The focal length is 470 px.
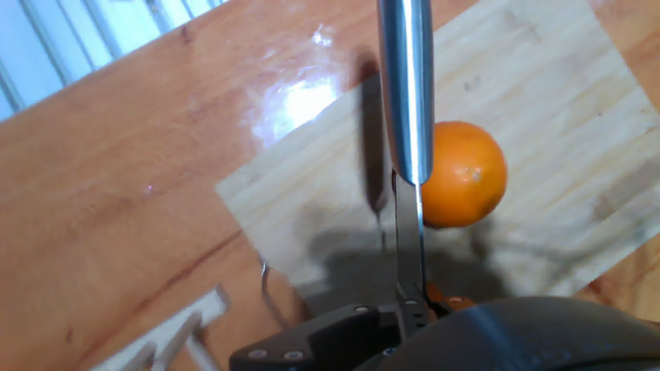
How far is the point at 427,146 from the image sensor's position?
0.184 m

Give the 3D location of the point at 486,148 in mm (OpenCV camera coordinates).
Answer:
(99, -26, 309)

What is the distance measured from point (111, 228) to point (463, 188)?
28.1 cm

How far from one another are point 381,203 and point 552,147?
0.147m

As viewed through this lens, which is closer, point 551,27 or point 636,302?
point 551,27

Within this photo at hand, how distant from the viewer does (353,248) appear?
1.238ft

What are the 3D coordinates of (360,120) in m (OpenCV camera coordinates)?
(0.019, -0.054, 0.375)

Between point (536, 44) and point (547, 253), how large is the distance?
17.0cm

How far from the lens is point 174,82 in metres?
0.384

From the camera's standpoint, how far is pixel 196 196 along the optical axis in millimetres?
387

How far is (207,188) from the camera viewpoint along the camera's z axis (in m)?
0.388

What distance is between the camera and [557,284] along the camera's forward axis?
1.274 feet

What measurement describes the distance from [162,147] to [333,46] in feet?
0.540

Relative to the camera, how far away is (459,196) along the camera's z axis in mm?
305

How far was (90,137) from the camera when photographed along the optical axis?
0.382 metres

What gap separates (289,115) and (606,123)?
260mm

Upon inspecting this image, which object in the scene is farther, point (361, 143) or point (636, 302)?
point (636, 302)

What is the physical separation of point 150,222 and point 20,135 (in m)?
0.125

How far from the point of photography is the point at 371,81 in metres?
0.375

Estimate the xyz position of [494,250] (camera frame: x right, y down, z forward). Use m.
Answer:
(0.130, 0.052, 0.384)
